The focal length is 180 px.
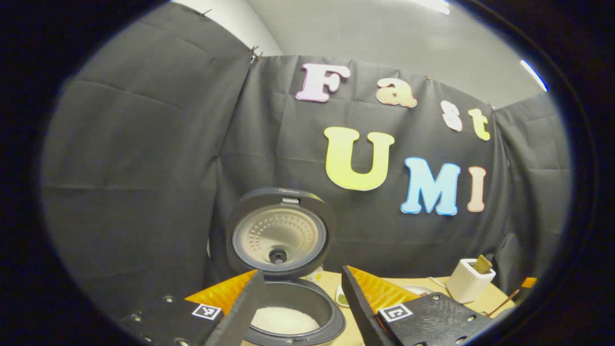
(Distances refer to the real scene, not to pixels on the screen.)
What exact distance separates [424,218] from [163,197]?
122.7cm

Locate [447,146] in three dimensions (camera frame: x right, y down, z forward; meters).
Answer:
(0.808, -0.185, 0.786)

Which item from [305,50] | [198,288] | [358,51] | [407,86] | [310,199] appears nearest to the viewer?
[310,199]

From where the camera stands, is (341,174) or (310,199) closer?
(310,199)

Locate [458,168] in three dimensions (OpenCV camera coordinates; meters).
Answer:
(0.861, -0.044, 0.748)

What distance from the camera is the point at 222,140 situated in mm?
888

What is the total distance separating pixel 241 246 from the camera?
342 mm

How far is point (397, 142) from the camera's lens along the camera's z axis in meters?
0.829

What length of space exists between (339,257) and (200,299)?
0.838 meters

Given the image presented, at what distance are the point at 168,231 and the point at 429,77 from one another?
1.848 metres

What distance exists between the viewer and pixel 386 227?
77.4 cm

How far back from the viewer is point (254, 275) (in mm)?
119

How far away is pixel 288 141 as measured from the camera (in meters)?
0.871

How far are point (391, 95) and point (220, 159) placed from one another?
3.474 feet

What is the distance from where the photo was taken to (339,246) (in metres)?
0.788

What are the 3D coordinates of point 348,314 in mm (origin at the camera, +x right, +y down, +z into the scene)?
(131, 504, 381)

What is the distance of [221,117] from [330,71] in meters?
0.723

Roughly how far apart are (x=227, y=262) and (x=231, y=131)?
84.7cm

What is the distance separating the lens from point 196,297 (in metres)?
0.070

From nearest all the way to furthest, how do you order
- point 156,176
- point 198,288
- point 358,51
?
point 156,176 → point 198,288 → point 358,51

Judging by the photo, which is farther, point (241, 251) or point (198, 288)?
point (198, 288)

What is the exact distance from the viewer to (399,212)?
0.777 m

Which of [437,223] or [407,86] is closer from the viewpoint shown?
[437,223]
